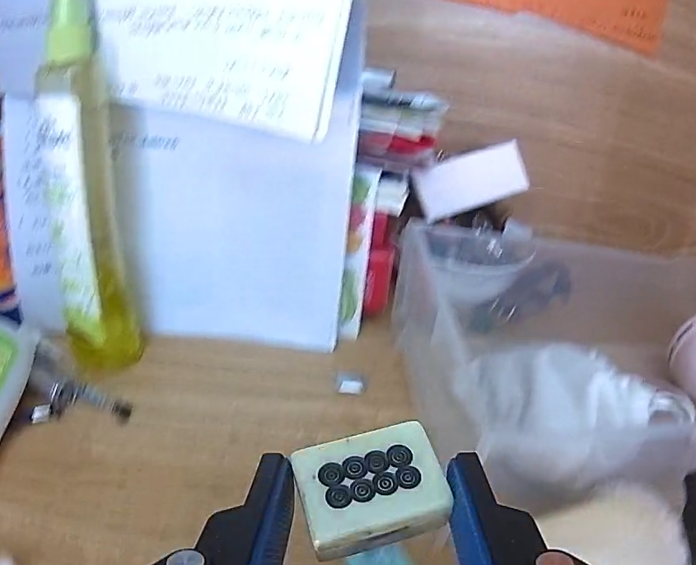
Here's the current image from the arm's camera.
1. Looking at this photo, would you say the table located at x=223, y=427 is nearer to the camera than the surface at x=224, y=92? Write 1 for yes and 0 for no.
0
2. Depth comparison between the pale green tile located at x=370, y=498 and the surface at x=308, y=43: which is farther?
The surface at x=308, y=43
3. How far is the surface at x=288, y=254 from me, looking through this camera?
About 28cm
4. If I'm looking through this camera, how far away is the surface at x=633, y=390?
About 22cm
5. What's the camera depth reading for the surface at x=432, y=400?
About 23cm
